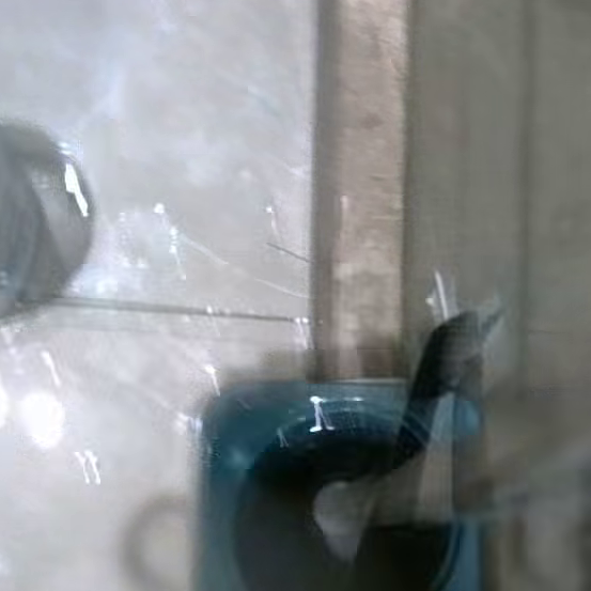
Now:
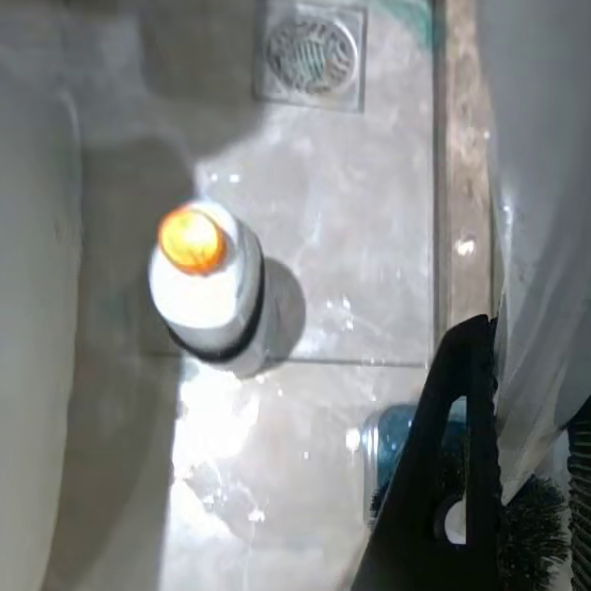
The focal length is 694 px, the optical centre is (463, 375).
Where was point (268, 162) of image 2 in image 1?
out of view
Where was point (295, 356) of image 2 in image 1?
[73, 296]
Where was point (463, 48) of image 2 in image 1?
out of view
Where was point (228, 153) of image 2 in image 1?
out of view
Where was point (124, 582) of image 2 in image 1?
out of view
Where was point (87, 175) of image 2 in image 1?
out of view
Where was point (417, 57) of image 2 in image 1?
out of view
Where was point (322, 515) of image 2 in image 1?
[117, 561]
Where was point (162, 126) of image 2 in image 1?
out of view
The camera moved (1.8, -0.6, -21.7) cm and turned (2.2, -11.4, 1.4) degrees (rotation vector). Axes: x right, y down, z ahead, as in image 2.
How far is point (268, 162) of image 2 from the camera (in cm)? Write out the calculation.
In image 1: out of view, so can't triangulate
Depth by eye: about 62.5 cm
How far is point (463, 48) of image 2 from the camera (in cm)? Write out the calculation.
In image 1: out of view, so can't triangulate
Depth by eye: about 62.1 cm
